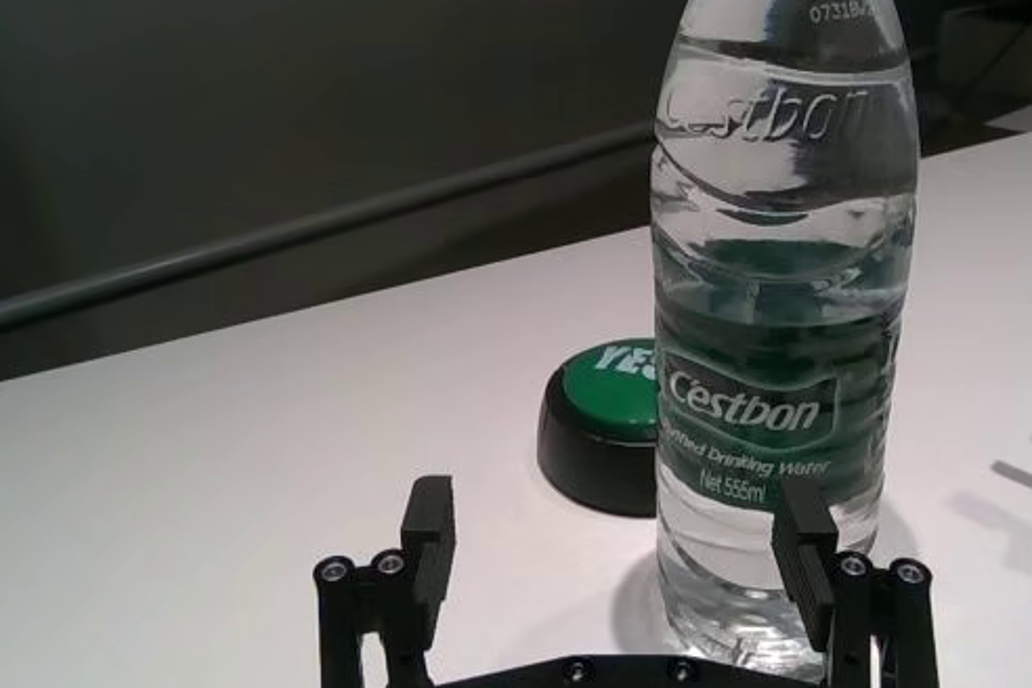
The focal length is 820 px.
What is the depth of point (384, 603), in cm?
13.7
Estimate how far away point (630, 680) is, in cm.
10.4
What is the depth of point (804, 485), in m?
0.164
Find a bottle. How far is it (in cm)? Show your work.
Pixel: (785, 158)
Edges: (653, 216), (910, 233)
Span in pixels = sqrt((910 - 653)**2 + (233 - 216)**2) = 258 px
Real span ~ 6.1 cm
Depth = focal length * real span / span in pixels = 820 * 6.1 / 258 = 19.4 cm
